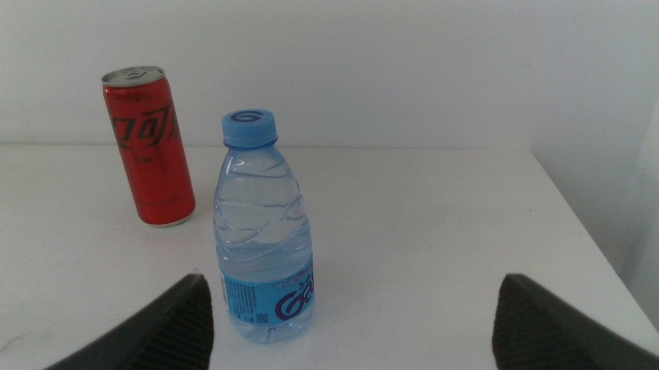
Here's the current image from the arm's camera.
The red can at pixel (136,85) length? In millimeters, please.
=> 157
